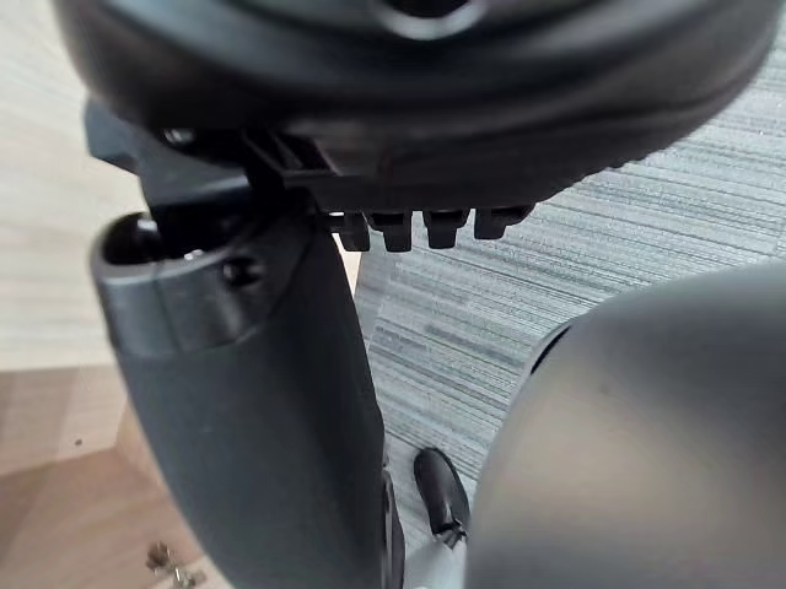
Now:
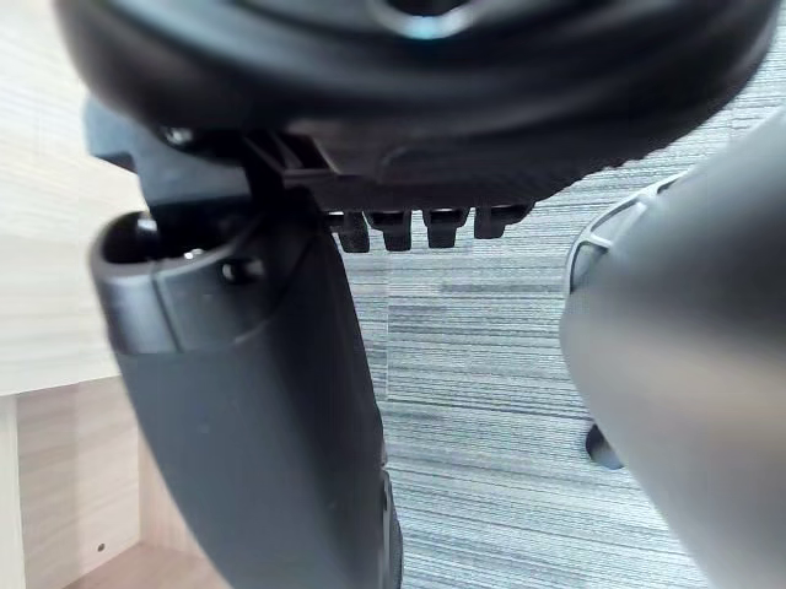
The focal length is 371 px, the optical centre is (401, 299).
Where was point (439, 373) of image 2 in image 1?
[396, 403]
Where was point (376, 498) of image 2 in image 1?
on the gripper
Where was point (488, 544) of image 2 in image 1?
hidden
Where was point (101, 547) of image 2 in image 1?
[78, 442]
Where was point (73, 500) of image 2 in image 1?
[65, 398]
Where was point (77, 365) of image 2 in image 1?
[52, 322]
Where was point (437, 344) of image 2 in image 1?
[404, 376]
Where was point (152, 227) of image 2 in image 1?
on the gripper
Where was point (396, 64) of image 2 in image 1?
on the gripper
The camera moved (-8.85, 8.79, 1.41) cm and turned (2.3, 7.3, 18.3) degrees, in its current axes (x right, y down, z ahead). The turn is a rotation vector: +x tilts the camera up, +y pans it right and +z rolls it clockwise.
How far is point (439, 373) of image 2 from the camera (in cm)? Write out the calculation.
Same point in image 1: (396, 403)
Lens distortion: small
Corrected for the turn = (396, 403) rotated by (-2.3, -7.3, -18.3) degrees = (385, 423)
Disparity in x = 385 - 439 = -54 px
Pixels from centre = 385 - 401 = -16 px
Depth = (focal length * move right - pixels from centre * move ahead) / disparity = (371 * (-8.85) - (-16) * 1.41) / (-54) = (-3283.35 - (-22.56)) / (-54) = -3260.79 / (-54) = 60.4 cm
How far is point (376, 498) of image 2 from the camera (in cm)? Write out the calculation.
Same point in image 1: it moves with the camera, so can't triangulate
Depth by eye ≈ 7.5 cm
